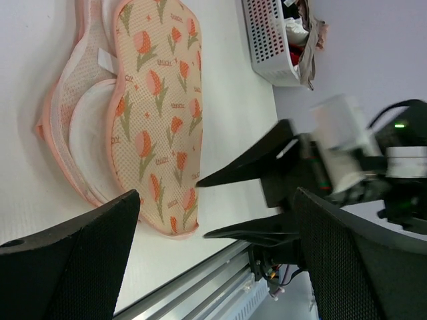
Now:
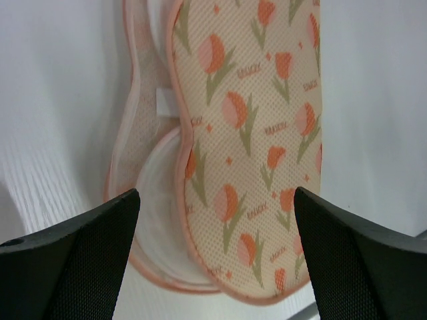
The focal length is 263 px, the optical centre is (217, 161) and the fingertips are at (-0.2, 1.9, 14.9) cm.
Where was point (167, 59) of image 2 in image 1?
[112, 32]
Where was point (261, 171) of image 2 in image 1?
[167, 131]
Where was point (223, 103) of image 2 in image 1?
[146, 75]
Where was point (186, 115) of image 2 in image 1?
[122, 71]
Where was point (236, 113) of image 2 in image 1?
[154, 85]
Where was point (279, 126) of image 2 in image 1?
[179, 105]
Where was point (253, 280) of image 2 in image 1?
[157, 214]
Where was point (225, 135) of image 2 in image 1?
[146, 96]
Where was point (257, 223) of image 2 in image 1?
[161, 171]
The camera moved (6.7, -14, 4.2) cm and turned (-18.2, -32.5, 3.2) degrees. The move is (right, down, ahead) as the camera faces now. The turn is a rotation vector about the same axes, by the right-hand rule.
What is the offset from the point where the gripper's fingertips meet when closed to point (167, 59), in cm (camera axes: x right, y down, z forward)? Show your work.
Match in image 1: (112, 32)
Lens distortion: small
With the camera's turn undone = (112, 32) rotated by (18.2, 32.5, -3.2) degrees = (251, -77)
Shift in y = -77 - 59 = -136 px
Pixels from centre = -77 - 161 = -238 px
Depth = (focal length * move down - pixels from centre * move ahead) / shift = (263 * (-14) - (-238) * 4.2) / (-136) = (-3682 - (-999.6)) / (-136) = -2682.4 / (-136) = 19.7 cm
Right of the camera = (x - centre x) * depth / focal length = (167 - 217) * 19.7 / 263 = -3.7 cm
Down from the camera = (y - centre y) * depth / focal length = (59 - 161) * 19.7 / 263 = -7.6 cm
From the fingertips = (right, down, depth) - fingertips = (-3.7, -7.6, 19.7) - (-0.2, 1.9, 14.9) = (-3.5, -9.5, 4.8) cm
If I closed now, would that point be between the fingertips? no
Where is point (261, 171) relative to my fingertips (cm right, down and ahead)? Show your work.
Match in image 1: (167, 131)
Lens distortion: small
With the camera's turn undone = (167, 131) rotated by (18.2, 32.5, -3.2) degrees = (321, 32)
Shift in y = 32 - 171 = -139 px
Pixels from centre = 32 - 161 = -129 px
Depth = (focal length * move down - pixels from centre * move ahead) / shift = (263 * (-14) - (-129) * 4.2) / (-139) = (-3682 - (-541.8)) / (-139) = -3140.2 / (-139) = 22.6 cm
Right of the camera = (x - centre x) * depth / focal length = (261 - 217) * 22.6 / 263 = 3.8 cm
Down from the camera = (y - centre y) * depth / focal length = (171 - 161) * 22.6 / 263 = 0.9 cm
From the fingertips = (right, down, depth) - fingertips = (3.8, 0.9, 22.6) - (-0.2, 1.9, 14.9) = (4.0, -1.0, 7.7) cm
If I closed now, would that point be between the fingertips? no
